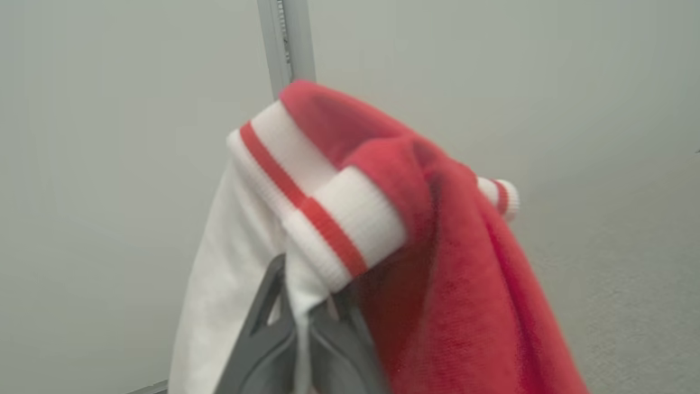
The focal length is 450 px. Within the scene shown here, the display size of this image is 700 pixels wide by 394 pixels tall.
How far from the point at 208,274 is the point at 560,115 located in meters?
0.945

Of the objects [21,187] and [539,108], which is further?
[539,108]

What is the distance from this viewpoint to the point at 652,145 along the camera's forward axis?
3.402 feet

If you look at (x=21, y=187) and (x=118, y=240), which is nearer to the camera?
(x=21, y=187)

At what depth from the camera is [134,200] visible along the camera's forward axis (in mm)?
637

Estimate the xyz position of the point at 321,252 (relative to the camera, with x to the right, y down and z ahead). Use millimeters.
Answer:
(-5, 10, 76)

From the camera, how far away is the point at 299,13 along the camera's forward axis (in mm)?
672

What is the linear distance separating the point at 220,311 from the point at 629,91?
1.071 m

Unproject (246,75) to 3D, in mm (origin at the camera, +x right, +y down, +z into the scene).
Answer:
(-156, -183, 664)

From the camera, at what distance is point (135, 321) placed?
689 millimetres

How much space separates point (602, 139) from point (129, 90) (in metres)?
0.908

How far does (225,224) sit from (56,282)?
67.8cm

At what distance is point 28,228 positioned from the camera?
1.902 feet

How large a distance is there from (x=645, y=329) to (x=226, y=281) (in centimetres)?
37.2

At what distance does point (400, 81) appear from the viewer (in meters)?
0.771

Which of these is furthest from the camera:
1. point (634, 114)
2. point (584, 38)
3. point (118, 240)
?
point (634, 114)

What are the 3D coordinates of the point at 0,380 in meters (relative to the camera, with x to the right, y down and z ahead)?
(-0.554, 0.290, 0.615)

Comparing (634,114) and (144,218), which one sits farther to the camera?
(634,114)

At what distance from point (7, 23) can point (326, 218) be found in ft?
2.117

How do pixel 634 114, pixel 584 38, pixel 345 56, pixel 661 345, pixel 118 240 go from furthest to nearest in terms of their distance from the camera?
pixel 634 114 → pixel 584 38 → pixel 345 56 → pixel 118 240 → pixel 661 345

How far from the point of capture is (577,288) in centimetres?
40.8

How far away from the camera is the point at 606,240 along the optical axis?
0.481 m

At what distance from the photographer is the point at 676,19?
94.2 cm
